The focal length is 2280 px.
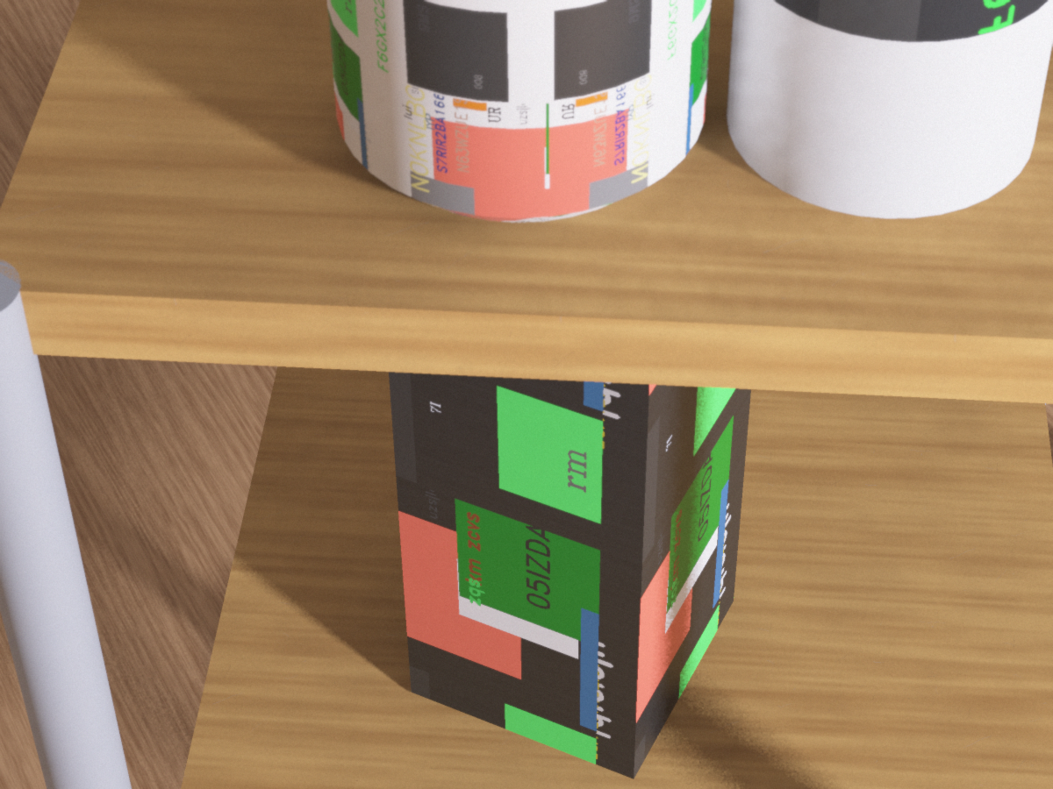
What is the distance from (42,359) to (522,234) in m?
0.729

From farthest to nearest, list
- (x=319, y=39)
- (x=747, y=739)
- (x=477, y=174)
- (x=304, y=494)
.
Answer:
1. (x=304, y=494)
2. (x=747, y=739)
3. (x=319, y=39)
4. (x=477, y=174)

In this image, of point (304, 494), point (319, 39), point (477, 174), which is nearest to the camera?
point (477, 174)

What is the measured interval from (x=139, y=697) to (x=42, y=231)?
0.565 m

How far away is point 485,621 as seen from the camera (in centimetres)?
60.6

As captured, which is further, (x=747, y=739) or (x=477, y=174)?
(x=747, y=739)

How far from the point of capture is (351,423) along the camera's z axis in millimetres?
723

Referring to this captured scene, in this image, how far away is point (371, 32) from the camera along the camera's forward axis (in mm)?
403

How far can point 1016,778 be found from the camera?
622mm

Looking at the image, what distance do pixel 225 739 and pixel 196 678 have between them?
0.342m

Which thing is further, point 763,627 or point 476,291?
point 763,627

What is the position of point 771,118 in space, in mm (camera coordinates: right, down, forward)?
(46, -51, 425)

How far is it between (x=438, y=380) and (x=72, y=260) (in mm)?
146

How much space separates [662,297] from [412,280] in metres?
0.045

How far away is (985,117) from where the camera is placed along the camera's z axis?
1.360 feet

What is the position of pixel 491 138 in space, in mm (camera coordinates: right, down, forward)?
(-6, -46, 406)

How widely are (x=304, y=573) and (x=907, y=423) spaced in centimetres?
19.7

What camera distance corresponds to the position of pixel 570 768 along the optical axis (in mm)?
626

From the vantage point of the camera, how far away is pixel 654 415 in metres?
0.529

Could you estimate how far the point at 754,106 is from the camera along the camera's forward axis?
428 mm

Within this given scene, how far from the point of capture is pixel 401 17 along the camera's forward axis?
39.5 cm

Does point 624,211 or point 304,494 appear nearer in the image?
point 624,211

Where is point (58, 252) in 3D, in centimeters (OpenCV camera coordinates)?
(-8.7, -2.6, 42.2)
